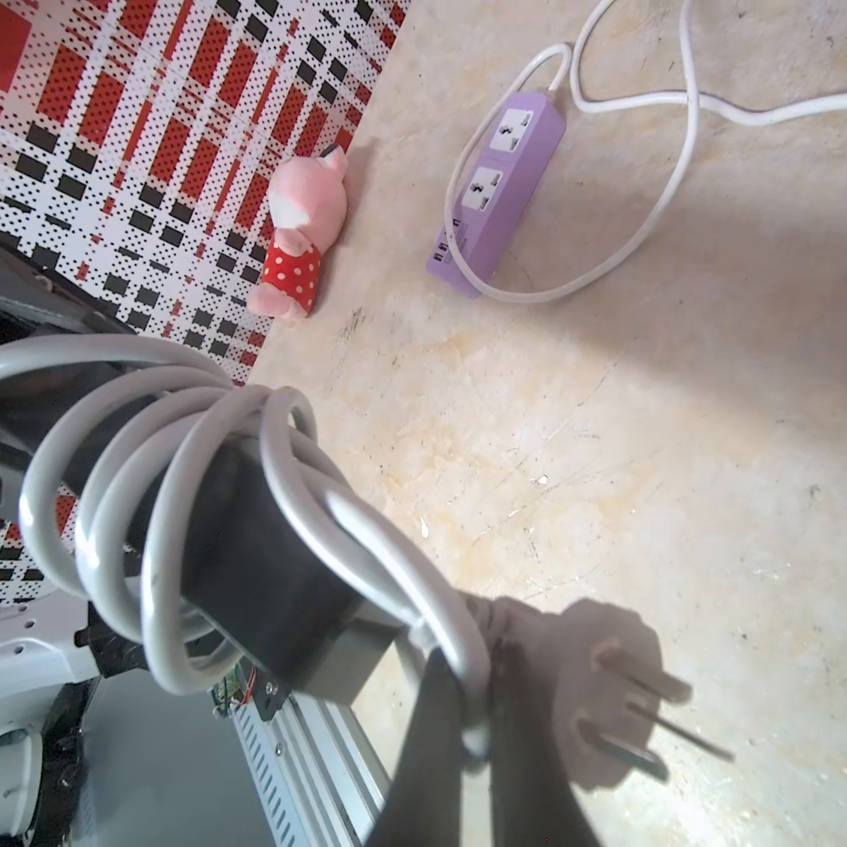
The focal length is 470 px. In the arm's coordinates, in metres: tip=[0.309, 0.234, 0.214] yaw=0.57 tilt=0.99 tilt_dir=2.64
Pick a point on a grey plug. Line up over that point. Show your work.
Grey plug: pixel (600, 661)
Going straight down, the gripper lands at: (711, 639)
Gap right in the picture ≈ 0.025 m (measured parallel to the ground, though from here the point appears left of the landing spot)
Gap up in the picture ≈ 0.006 m (measured parallel to the ground, though from here the point appears below the landing spot)
Picture right, in the arm's axes = (cos(yaw), sin(yaw)) = (cos(0.57), sin(0.57)) = (0.842, 0.540)
Picture up, in the arm's axes = (-sin(yaw), cos(yaw)) = (-0.540, 0.842)
Move = gap right × picture right + gap up × picture up = 0.025 × (0.842, 0.540) + 0.006 × (-0.540, 0.842) = (0.018, 0.019) m
Target = tip + move = (0.309, 0.234) + (0.018, 0.019) = (0.327, 0.253) m
Length of the move = √(0.018² + 0.019²) = 0.026 m
Already lined up (within 0.02 m)? 0.026 ≥ 0.02, so no
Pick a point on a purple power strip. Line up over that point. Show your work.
Purple power strip: pixel (495, 183)
Going straight down, the gripper lands at: (711, 639)
Gap right in the picture ≈ -0.108 m
Gap up in the picture ≈ 0.323 m
Picture right, in the arm's axes = (cos(yaw), sin(yaw)) = (cos(0.57), sin(0.57)) = (0.842, 0.540)
Picture up, in the arm's axes = (-sin(yaw), cos(yaw)) = (-0.540, 0.842)
Move = gap right × picture right + gap up × picture up = -0.108 × (0.842, 0.540) + 0.323 × (-0.540, 0.842) = (-0.265, 0.214) m
Target = tip + move = (0.309, 0.234) + (-0.265, 0.214) = (0.044, 0.448) m
Length of the move = √((-0.265)² + 0.214²) = 0.341 m
Already lined up (within 0.02 m)? 0.341 ≥ 0.02, so no
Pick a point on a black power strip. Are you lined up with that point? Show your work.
Black power strip: pixel (262, 541)
Going straight down, the gripper lands at: (711, 639)
Gap right in the picture ≈ -0.038 m
Gap up in the picture ≈ 0.027 m
Picture right, in the arm's axes = (cos(yaw), sin(yaw)) = (cos(0.57), sin(0.57)) = (0.842, 0.540)
Picture up, in the arm's axes = (-sin(yaw), cos(yaw)) = (-0.540, 0.842)
Move = gap right × picture right + gap up × picture up = -0.038 × (0.842, 0.540) + 0.027 × (-0.540, 0.842) = (-0.047, 0.002) m
Target = tip + move = (0.309, 0.234) + (-0.047, 0.002) = (0.262, 0.236) m
Length of the move = √((-0.047)² + 0.002²) = 0.047 m
Lined up (within 0.02 m)? 0.047 ≥ 0.02, so no
